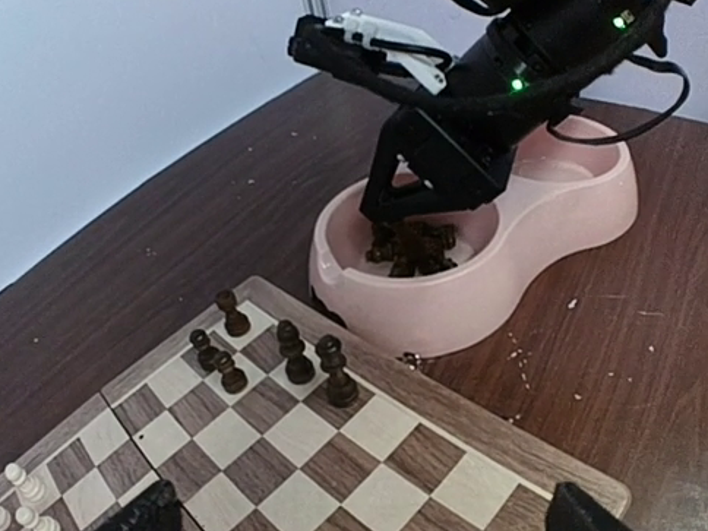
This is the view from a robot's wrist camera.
### Depth estimate for pixel (x=340, y=142), please. In meters, please. Reply in plain English.
Roughly 0.564 meters.

### Where along the depth axis is pixel (x=290, y=329), counting from the camera (meters)? Reply in plain English.
It's roughly 0.259 meters from the lens.

### What is the distance between the camera and pixel (x=325, y=66) (meters)? Reply in plain English.
Around 0.255 meters.

### What's the range from the camera to pixel (x=224, y=202) (meters)? Reply in plain English.
Pixel (x=224, y=202) sits about 0.505 meters away.

### How far off is pixel (x=114, y=284) from whoever took this picture (meters)? Reply in plain English.
0.430 meters or so.

### Please report the distance between the lens and pixel (x=154, y=307). In meters, please. Reply in plain English.
The camera is 0.394 meters from pixel (x=154, y=307).

